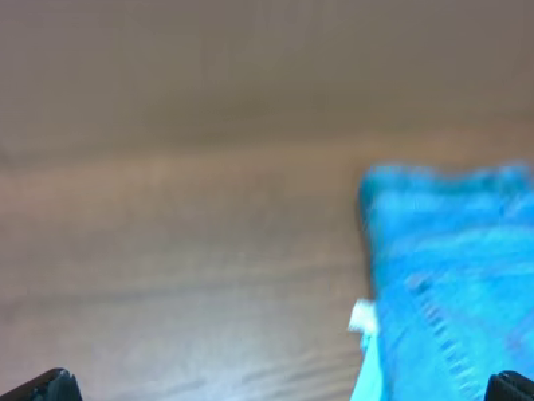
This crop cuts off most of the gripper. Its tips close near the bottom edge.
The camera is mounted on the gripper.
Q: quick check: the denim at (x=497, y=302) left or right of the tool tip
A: Right
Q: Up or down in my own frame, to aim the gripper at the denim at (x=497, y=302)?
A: Down
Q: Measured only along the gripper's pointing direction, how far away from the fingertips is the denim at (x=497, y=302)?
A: Roughly 24.8 cm
